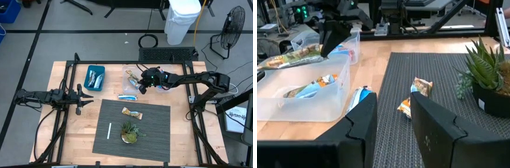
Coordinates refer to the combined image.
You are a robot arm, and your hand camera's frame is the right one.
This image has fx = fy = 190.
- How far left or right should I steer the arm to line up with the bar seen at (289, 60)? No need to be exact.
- Relative to the jaws, the side-to-side position of the bar seen at (289, 60) is 7 in to the left.
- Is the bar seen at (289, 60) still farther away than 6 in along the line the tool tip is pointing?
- Yep.
